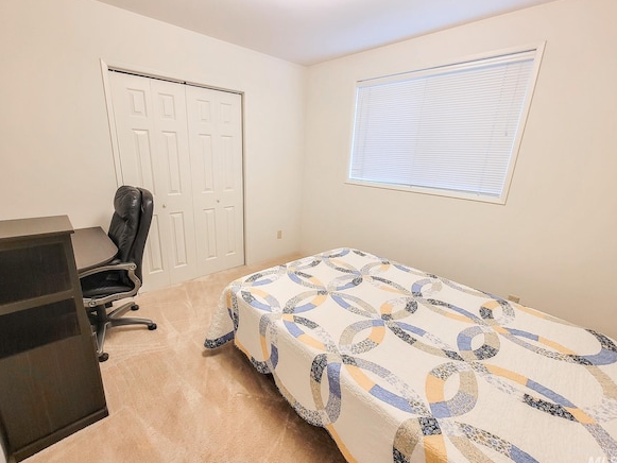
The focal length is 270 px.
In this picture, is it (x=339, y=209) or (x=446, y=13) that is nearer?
(x=446, y=13)

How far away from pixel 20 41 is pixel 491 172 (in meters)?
3.54

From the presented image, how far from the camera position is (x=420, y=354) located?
1238 millimetres

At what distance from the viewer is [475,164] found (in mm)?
2343

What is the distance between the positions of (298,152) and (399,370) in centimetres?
300

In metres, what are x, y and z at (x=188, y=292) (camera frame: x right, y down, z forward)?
(-1.21, 0.61, 2.73)

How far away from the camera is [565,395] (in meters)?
1.05

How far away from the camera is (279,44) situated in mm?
2657

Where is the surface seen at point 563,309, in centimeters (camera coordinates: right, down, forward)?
(191, 59, 209)

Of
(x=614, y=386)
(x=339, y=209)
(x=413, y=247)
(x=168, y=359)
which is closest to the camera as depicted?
(x=614, y=386)

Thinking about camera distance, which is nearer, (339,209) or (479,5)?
(479,5)

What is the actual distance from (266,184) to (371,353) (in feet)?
8.39

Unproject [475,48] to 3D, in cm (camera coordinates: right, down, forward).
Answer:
(131, -145, 218)

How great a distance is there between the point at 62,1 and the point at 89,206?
144cm

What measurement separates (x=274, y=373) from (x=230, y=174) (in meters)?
2.23

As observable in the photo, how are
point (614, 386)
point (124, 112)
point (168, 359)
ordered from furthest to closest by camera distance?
1. point (124, 112)
2. point (168, 359)
3. point (614, 386)

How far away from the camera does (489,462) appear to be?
81cm

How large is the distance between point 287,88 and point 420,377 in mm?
3224

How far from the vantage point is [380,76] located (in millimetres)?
2758

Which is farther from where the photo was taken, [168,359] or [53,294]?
[168,359]

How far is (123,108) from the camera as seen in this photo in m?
2.25

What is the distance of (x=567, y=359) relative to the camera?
4.05ft

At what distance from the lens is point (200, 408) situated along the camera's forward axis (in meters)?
1.52
